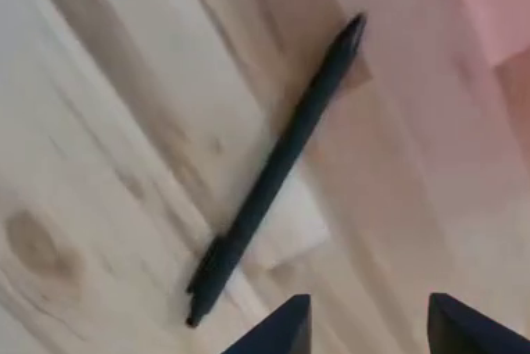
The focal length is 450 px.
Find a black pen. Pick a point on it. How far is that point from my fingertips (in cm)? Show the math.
Where the fingertips would meet: at (377, 312), depth ≈ 10.9 cm
Black pen: at (274, 168), depth ≈ 18.1 cm
Forward = object depth - fingertip depth = 18.1 - 10.9 = 7.2 cm
Right of the fingertips ≈ -3.5 cm
Down from the fingertips ≈ -4.5 cm
Total distance = sqrt(forward^2 + right^2 + down^2) = sqrt(7.2^2 + (-3.5)^2 + (-4.5)^2) = 9.2 cm
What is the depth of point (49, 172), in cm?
17.5
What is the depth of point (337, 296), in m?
0.209
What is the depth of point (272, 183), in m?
0.182
